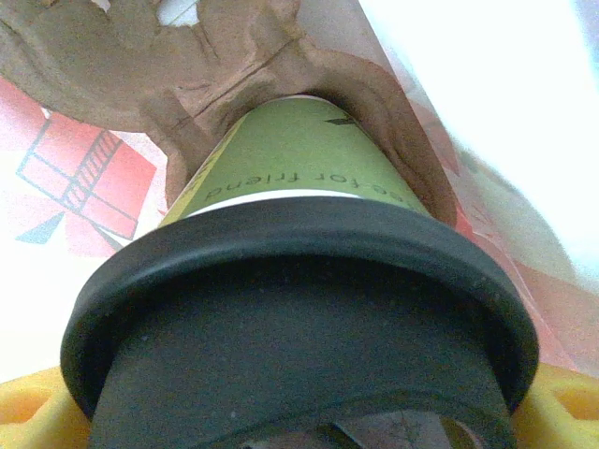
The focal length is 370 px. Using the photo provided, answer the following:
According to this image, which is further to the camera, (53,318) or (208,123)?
(53,318)

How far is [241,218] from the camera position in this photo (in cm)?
6.2

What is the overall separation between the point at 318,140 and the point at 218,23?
89 millimetres

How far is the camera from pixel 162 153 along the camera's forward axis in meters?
0.18

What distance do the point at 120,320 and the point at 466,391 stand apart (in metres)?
0.06

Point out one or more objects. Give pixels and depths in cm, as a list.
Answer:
- takeout coffee (290,159): 8.9 cm
- black lid (299,309): 5.9 cm
- brown cardboard carrier (187,65): 16.6 cm

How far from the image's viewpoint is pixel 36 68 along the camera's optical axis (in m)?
0.16

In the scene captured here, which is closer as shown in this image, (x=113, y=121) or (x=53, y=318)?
(x=113, y=121)

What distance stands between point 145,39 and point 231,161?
108 millimetres

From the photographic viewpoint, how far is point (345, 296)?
0.199 ft

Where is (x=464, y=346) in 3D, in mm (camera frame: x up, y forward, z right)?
(-20, 63, 28)

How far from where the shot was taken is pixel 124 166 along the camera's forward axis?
0.626 ft

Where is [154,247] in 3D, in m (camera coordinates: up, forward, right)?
(-0.003, 0.063, -0.025)

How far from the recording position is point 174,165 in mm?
176

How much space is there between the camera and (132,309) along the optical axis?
0.225ft

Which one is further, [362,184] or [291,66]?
[291,66]

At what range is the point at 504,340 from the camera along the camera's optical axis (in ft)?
0.23

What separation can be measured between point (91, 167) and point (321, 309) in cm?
17.9
